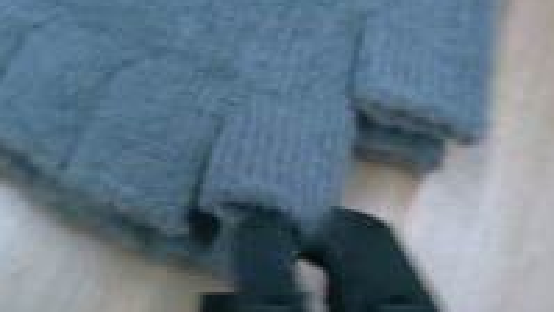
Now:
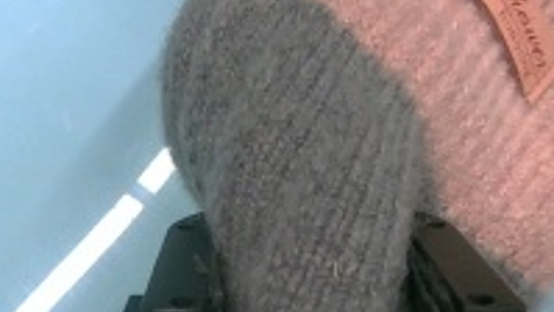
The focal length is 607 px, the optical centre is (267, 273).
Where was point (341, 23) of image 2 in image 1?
out of view
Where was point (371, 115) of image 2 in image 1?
out of view
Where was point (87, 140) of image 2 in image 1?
out of view
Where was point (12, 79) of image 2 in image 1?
out of view
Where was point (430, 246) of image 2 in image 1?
on the gripper
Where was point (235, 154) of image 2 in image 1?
moved
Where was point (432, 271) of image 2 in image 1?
on the gripper
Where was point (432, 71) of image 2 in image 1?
out of view
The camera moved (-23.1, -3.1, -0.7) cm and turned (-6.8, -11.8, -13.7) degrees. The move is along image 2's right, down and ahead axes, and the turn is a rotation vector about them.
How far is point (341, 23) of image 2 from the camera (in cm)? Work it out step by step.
Same point in image 1: out of view, so can't triangulate
Depth by eye ~ 9.5 cm
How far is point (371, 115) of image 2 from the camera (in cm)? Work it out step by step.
Same point in image 1: out of view, so can't triangulate
Depth by eye ~ 9.3 cm
